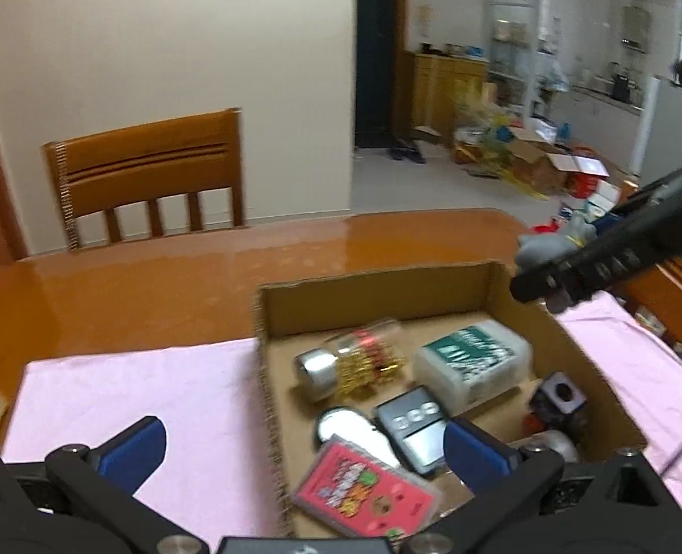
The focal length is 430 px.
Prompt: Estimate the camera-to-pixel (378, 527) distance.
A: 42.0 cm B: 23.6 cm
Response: B

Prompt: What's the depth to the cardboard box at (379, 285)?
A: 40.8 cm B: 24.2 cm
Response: A

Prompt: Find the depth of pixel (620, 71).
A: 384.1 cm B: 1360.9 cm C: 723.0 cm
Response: A

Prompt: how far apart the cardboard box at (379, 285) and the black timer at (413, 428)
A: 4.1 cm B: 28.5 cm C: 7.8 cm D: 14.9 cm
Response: D

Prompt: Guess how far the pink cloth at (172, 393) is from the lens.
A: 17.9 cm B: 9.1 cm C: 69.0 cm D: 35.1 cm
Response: D

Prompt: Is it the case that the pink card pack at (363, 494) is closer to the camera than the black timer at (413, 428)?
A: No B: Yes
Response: B

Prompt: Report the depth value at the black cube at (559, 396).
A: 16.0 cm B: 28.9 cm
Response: B

